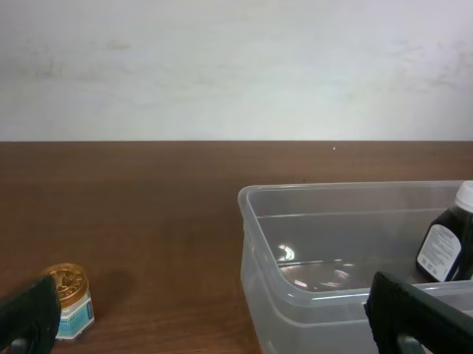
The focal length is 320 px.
**How much should the hand move in the plane normal to the approach direction to point right at the container located at (69,294)? [centimeters] Tell me briefly.**
Shift 11.1 cm left and 11.3 cm down.

**How far ahead along the tool axis is the container located at (69,294) from the TCP? [centimeters] Tell me briefly.**
Approximately 10.5 cm.

